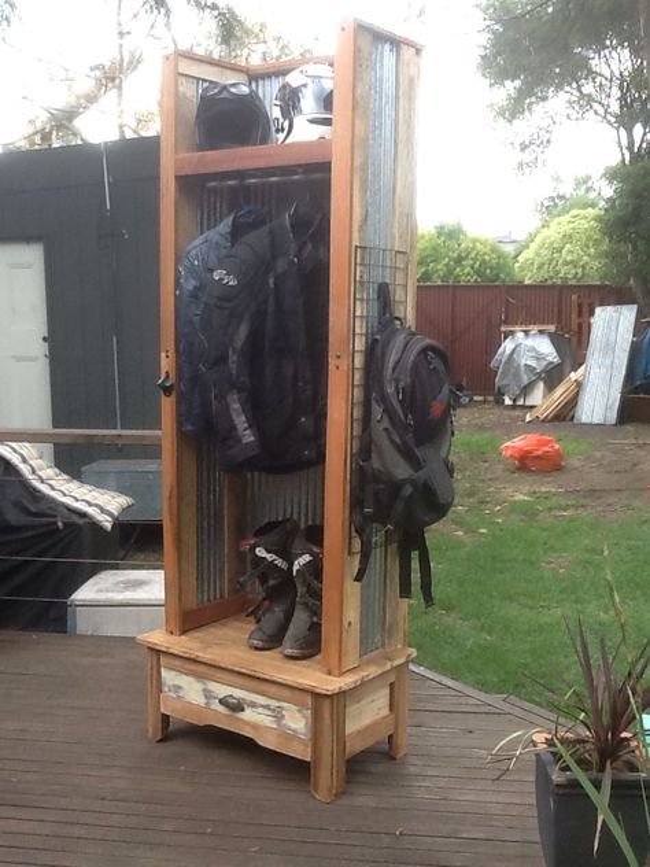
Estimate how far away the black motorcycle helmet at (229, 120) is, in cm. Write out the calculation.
Edges: (195, 117), (269, 117)
True size ≈ 22.3 cm
Size in pixels = 269 - 195 = 74 px
Focal length ≈ 940 px
Distance = focal length * true size / size in pixels = 940 * 22.3 / 74 = 283.3 cm
